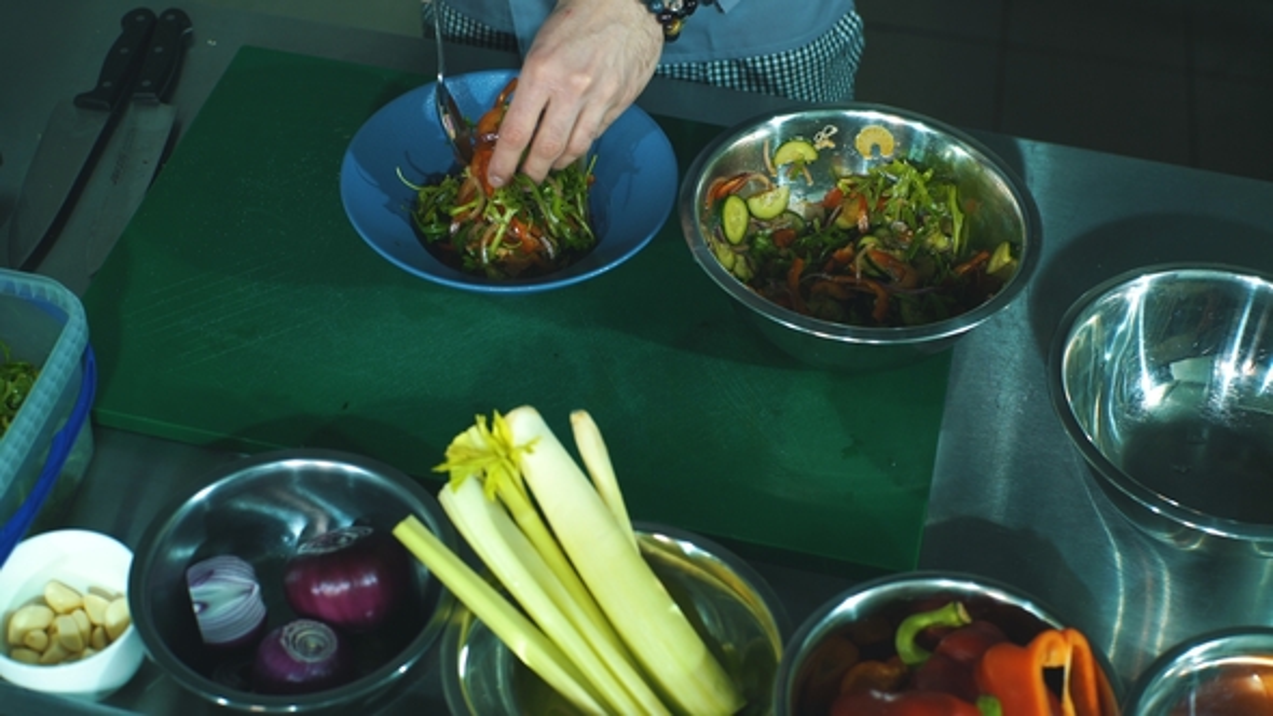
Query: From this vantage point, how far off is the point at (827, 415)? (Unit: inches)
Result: 52.9 inches or so.
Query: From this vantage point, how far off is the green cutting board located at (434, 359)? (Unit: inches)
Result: 54.1 inches or so.
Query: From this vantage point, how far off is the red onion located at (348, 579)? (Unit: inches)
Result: 46.3 inches or so.
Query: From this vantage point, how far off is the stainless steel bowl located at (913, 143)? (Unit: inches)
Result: 56.5 inches or so.
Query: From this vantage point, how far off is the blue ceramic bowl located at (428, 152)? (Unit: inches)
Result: 58.5 inches or so.
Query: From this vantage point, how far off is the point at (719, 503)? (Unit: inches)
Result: 50.8 inches or so.
